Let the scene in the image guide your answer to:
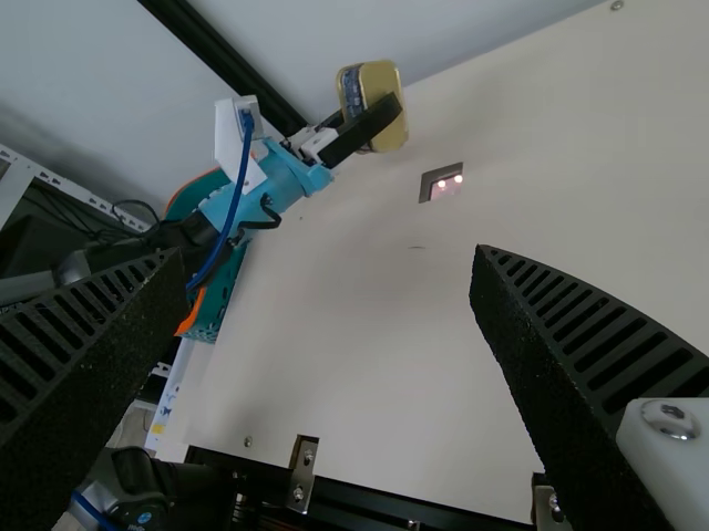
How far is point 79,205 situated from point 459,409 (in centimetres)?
126.1

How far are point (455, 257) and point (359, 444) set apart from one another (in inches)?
9.39

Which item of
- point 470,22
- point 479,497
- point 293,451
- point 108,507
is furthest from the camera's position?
point 470,22

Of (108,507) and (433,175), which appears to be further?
(433,175)

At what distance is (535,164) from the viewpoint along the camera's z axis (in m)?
0.500

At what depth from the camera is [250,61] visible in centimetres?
79.4

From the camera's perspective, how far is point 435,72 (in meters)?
0.733

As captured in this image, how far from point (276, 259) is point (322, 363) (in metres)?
0.234

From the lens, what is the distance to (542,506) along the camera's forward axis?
0.353 m

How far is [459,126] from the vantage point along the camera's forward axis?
60.4cm

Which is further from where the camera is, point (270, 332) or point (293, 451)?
point (270, 332)

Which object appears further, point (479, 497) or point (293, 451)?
point (293, 451)

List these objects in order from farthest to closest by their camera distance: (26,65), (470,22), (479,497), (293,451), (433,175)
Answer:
(26,65)
(470,22)
(433,175)
(293,451)
(479,497)

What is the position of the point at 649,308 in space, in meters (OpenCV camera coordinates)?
(0.250, 0.037, 0.366)

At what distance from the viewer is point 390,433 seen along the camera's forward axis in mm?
463

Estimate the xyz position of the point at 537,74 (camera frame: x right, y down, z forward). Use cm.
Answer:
(23.7, -24.7, 55.8)

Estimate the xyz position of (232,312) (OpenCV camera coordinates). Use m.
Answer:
(-0.210, 0.081, 0.742)

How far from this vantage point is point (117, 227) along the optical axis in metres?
1.333

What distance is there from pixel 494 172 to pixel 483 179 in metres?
0.016

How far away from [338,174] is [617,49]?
41.7cm

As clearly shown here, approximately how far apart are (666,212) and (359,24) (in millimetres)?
531

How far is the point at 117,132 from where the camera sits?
107.9cm

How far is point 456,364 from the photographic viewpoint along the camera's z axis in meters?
0.451
